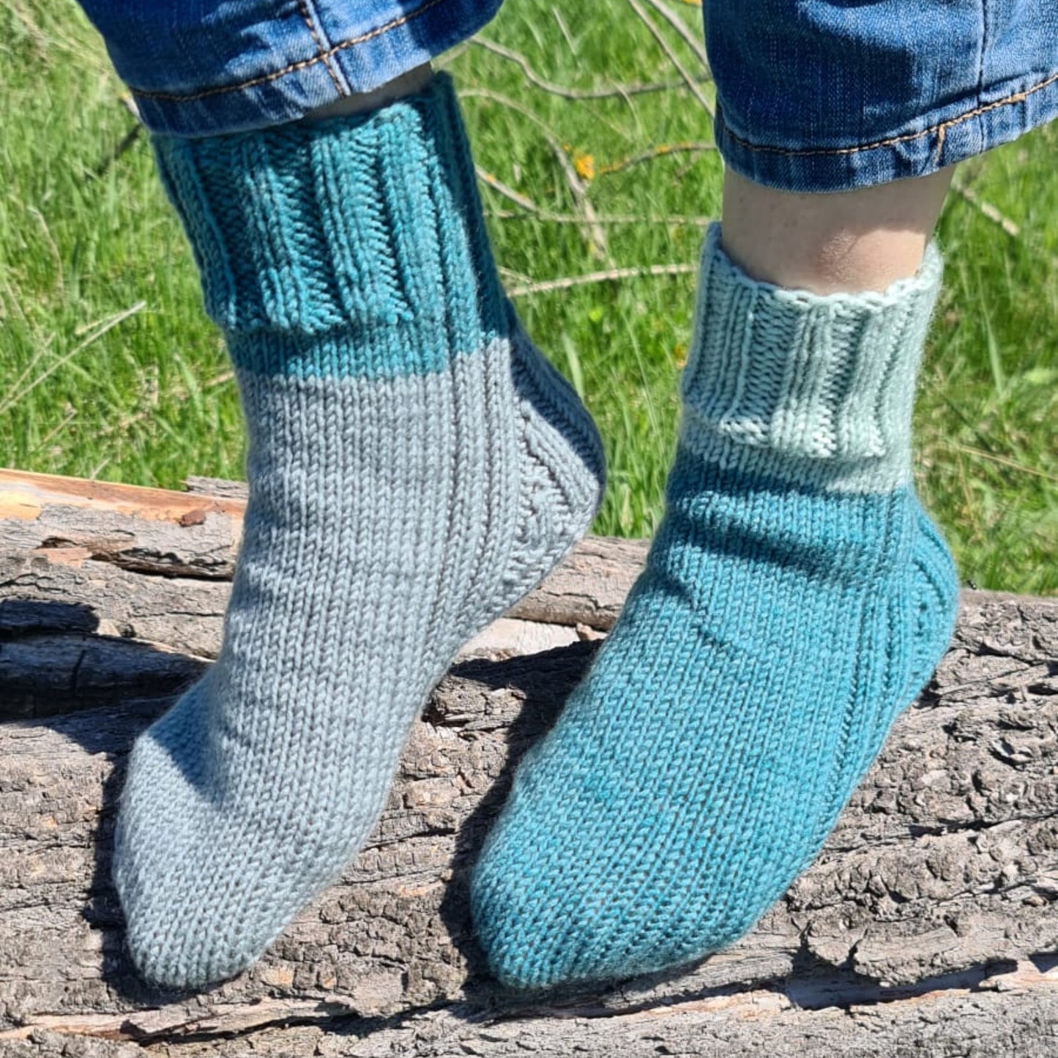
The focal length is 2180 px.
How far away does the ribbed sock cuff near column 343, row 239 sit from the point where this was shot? The depth is 0.657m.
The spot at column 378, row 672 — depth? Close to 0.712m.
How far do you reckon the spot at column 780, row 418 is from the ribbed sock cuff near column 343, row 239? I get 0.149m.
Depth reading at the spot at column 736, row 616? The spot at column 736, row 616 sits about 0.725m away.
